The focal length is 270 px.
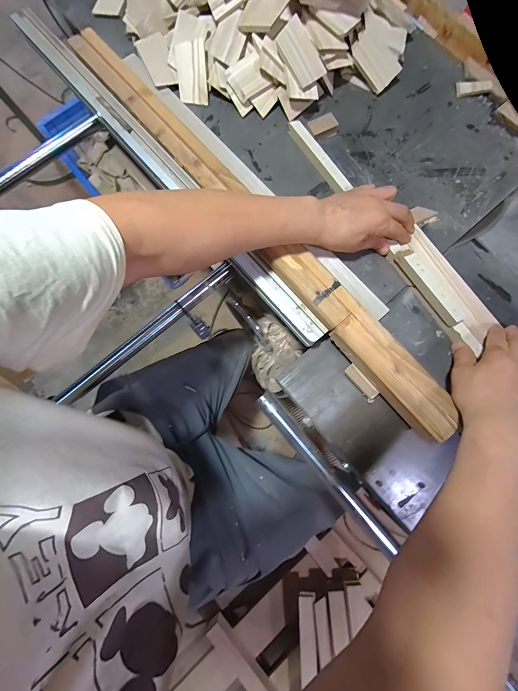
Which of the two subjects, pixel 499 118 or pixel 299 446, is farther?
pixel 499 118

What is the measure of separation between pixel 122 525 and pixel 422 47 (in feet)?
2.858

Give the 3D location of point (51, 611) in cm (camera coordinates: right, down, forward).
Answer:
(-13.0, 16.6, 17.0)

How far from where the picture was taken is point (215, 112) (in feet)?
1.636

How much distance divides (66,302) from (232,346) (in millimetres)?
466

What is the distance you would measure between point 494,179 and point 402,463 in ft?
1.623

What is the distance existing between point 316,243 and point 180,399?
14.51 inches

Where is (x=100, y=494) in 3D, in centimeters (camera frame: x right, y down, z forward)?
(-12.5, 11.7, 21.4)

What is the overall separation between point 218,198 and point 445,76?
0.546 meters

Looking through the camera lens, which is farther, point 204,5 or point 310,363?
point 204,5

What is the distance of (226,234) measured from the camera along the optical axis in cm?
30.6

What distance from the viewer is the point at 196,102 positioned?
19.62 inches

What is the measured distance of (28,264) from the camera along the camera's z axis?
187 mm

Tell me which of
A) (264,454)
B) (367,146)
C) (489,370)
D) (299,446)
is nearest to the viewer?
(489,370)

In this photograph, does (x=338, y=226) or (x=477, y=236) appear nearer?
(x=338, y=226)

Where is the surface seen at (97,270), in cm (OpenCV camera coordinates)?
(-13.6, -6.3, 22.9)

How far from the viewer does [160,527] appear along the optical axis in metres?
0.267

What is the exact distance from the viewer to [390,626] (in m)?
0.219

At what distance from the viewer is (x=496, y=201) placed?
0.451 meters

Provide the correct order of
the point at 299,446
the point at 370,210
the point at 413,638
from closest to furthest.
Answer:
the point at 413,638
the point at 370,210
the point at 299,446

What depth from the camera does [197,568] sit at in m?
0.435

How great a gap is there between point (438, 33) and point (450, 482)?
2.584 ft

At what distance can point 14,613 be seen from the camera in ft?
0.496
